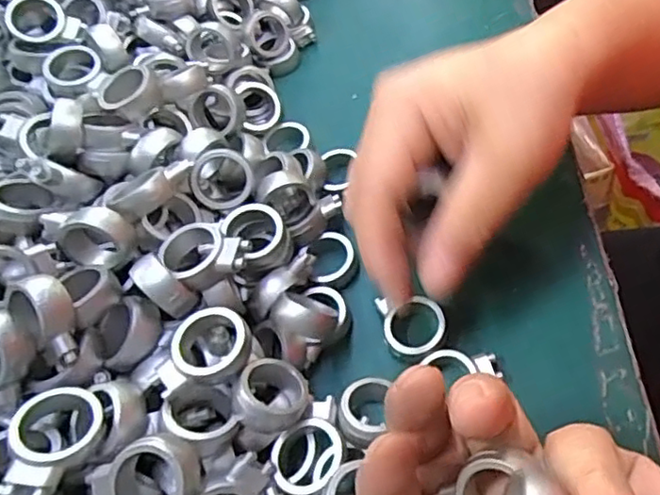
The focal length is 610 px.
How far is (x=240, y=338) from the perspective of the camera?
9.10 inches

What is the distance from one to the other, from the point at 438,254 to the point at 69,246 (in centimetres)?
14.2

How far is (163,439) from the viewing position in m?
0.21

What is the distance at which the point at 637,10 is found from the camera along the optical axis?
232mm

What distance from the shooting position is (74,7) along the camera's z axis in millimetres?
342

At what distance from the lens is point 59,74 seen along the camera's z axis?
328mm

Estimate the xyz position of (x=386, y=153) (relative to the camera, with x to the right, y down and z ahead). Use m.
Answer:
(0.021, -0.034, 0.217)

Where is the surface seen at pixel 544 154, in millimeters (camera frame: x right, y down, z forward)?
(79, -34, 210)

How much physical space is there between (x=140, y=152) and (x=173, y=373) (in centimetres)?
10.4

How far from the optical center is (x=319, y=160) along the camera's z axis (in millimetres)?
302

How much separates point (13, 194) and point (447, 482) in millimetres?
209

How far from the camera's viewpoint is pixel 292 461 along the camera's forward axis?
0.788ft

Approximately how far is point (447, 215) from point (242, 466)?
10.9 centimetres

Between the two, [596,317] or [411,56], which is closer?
[596,317]

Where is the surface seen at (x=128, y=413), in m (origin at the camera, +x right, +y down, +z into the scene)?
(-0.065, 0.055, 0.233)

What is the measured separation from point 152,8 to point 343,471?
26.2 centimetres

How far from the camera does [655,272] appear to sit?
34.2cm

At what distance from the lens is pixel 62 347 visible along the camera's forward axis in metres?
0.23

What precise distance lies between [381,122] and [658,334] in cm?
22.0
